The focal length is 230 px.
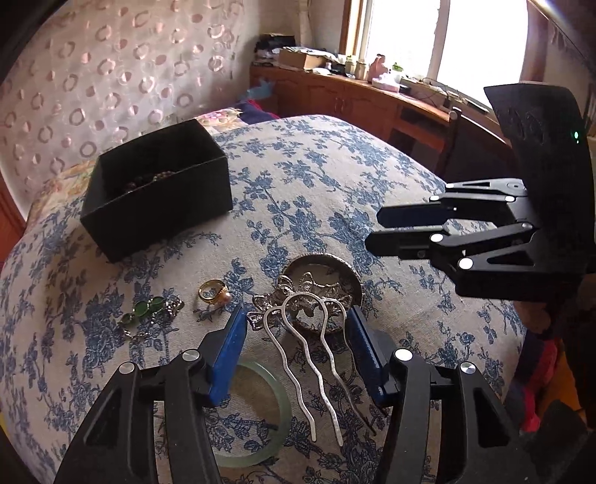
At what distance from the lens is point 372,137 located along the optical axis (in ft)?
1.161

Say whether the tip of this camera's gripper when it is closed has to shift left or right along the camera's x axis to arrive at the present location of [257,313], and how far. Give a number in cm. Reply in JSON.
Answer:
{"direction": "left", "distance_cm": 2.2}

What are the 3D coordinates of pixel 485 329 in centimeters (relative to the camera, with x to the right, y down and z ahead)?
(16.7, 6.8, 14.4)

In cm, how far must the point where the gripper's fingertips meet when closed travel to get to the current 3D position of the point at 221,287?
5.9

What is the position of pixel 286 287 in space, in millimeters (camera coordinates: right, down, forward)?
(-7, 20, 134)

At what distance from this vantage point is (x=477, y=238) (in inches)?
3.81

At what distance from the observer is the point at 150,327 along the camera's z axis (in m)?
0.129

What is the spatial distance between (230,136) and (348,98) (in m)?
1.248

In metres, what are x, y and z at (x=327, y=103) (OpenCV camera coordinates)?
(0.201, -1.021, 1.312)

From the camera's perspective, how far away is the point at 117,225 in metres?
0.136

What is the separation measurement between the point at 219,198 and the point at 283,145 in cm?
16.0

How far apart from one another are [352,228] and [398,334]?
10.1 centimetres

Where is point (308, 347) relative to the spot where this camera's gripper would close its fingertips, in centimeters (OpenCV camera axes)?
(0.7, 2.3, 0.3)

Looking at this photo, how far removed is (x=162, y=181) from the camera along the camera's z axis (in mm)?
139

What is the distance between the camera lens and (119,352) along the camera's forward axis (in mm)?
112

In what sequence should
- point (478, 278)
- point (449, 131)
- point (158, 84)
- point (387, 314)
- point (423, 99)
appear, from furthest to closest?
point (158, 84), point (423, 99), point (449, 131), point (387, 314), point (478, 278)

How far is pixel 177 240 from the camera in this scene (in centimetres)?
17.7

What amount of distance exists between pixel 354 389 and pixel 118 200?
20.2cm

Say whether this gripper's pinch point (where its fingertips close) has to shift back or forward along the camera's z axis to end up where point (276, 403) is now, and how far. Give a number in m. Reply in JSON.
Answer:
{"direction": "back", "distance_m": 0.020}

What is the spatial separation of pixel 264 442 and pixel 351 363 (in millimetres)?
72

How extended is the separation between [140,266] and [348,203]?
0.202m

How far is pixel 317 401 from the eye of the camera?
0.371 ft

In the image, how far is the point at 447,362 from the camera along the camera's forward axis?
0.422ft

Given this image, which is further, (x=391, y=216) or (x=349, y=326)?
(x=391, y=216)

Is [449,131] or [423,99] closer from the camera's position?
[449,131]

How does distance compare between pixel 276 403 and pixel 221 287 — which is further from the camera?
pixel 221 287

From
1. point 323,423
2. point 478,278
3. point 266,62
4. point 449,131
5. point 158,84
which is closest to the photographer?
point 478,278
